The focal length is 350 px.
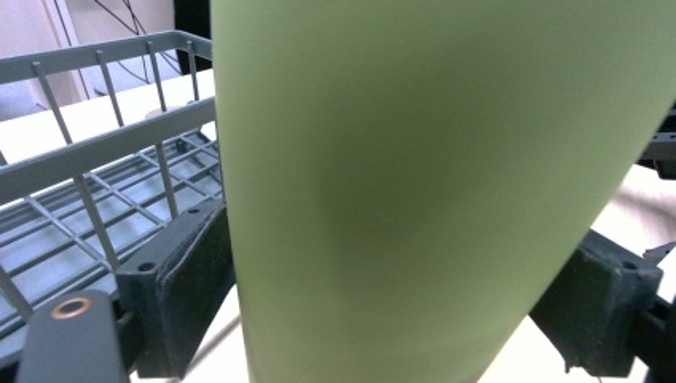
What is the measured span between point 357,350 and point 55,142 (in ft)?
1.079

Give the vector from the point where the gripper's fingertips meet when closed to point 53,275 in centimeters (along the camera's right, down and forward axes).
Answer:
(-13.4, 2.9, 3.6)

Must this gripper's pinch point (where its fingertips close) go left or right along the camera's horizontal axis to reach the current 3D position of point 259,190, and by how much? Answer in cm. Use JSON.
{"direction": "left", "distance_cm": 2.1}

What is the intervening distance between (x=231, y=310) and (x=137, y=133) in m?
0.103

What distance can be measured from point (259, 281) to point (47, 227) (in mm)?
157

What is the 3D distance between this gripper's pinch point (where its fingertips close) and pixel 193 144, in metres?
0.150

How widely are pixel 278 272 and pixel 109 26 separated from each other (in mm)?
1776

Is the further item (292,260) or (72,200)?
(72,200)

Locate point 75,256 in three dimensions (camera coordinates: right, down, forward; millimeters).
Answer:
(-121, 30, 158)

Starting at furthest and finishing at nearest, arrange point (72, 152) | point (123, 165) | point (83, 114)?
1. point (83, 114)
2. point (123, 165)
3. point (72, 152)

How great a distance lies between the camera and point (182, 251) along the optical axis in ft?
0.236

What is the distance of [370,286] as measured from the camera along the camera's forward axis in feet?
0.168

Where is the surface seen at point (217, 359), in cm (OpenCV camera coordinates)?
(-5.5, 7.6, 15.6)

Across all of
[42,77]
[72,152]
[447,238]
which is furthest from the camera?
[42,77]

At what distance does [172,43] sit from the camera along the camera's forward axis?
202mm

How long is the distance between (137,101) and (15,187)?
310mm

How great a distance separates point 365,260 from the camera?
4.9 centimetres

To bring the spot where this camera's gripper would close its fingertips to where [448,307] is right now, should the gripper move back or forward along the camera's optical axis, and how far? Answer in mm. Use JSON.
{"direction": "back", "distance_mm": 60}

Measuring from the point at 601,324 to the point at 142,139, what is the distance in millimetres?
133

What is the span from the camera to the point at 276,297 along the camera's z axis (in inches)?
2.44

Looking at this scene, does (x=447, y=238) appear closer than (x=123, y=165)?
Yes

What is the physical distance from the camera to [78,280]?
15.0 cm

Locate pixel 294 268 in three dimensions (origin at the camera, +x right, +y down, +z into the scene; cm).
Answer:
(-0.7, 1.2, 5.5)

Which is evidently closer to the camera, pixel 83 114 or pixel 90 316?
pixel 90 316

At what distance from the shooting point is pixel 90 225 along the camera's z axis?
6.54 inches

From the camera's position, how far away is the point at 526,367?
16.8 cm

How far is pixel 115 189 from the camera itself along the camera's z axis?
7.20 inches
